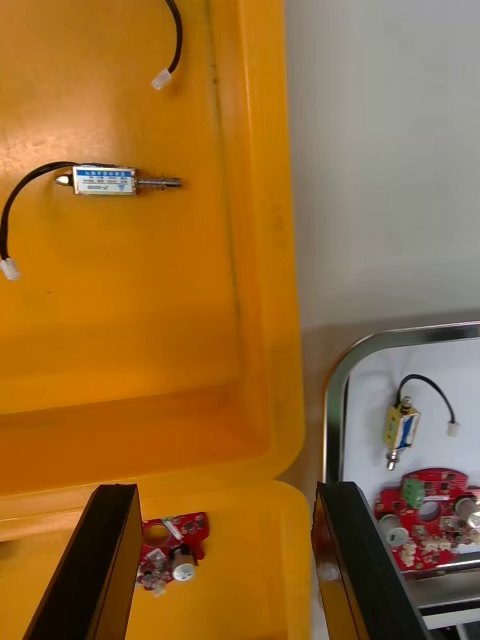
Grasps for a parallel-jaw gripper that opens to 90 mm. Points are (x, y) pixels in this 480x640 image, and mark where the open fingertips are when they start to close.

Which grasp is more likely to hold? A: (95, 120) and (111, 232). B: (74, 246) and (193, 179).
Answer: A

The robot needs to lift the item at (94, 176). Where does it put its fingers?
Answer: [[108, 142], [110, 214]]

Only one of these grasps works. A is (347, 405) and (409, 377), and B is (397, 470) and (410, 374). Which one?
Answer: B

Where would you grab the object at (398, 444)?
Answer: [[369, 426], [420, 423]]

